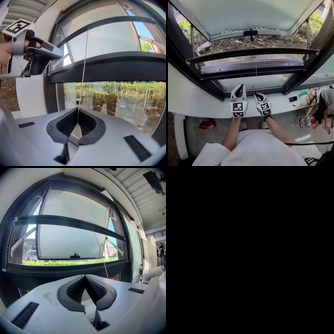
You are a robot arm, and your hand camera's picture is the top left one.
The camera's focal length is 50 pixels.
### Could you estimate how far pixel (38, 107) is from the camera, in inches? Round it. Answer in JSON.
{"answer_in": 12}

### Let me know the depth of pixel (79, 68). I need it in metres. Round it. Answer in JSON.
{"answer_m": 0.22}

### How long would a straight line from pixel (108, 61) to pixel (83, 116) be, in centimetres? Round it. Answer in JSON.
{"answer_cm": 18}

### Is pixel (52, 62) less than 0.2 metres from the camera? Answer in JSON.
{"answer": false}

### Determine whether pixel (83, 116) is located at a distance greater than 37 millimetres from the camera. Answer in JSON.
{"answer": true}

